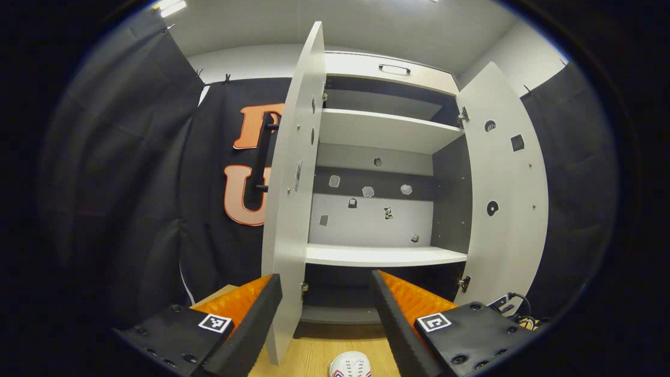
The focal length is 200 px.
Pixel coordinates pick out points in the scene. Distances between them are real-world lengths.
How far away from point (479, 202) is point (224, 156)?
941mm

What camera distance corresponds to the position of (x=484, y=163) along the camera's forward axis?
36.8 cm

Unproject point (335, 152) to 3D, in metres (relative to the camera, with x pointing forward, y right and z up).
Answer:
(0.626, 0.004, 0.137)

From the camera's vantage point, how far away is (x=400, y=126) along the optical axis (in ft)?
1.613

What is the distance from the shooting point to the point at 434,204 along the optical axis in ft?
2.001

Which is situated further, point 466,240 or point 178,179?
point 178,179

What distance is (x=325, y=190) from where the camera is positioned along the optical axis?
0.614 meters

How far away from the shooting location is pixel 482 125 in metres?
0.367

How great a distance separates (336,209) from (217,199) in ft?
1.706

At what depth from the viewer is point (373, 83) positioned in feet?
1.683

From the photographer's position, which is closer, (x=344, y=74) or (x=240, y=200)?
(x=344, y=74)

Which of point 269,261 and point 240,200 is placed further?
point 240,200

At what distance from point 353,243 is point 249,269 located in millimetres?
478

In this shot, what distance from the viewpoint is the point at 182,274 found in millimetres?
554

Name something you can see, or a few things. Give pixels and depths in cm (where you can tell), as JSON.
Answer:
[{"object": "wooden floor", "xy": [308, 358]}, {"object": "shoe cabinet", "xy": [383, 147], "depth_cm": 63.8}]

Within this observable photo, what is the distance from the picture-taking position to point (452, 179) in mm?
516

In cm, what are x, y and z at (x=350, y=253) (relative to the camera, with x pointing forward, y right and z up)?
(48.0, 4.3, -19.3)

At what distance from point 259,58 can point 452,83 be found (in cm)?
112.8
